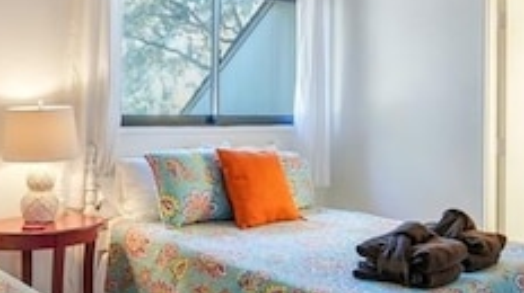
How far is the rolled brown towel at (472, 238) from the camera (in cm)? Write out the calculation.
Endpoints: (434, 222), (499, 261)
True size ≈ 29.4 cm
Size in pixels = √((499 - 434)² + (261 - 222)²) = 76 px
Focal length ≈ 620 px
Distance = focal length × true size / size in pixels = 620 × 29.4 / 76 = 239.8 cm
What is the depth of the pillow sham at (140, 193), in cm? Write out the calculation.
Endpoints: (134, 156), (140, 221)
True size ≈ 33.8 cm
Size in pixels = √((140 - 134)² + (221 - 156)²) = 65 px
Distance = focal length × true size / size in pixels = 620 × 33.8 / 65 = 322.4 cm
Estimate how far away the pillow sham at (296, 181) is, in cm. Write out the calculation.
Endpoints: (288, 150), (310, 209)
True size ≈ 36.0 cm
Size in pixels = √((310 - 288)² + (209 - 150)²) = 63 px
Distance = focal length × true size / size in pixels = 620 × 36.0 / 63 = 354.3 cm
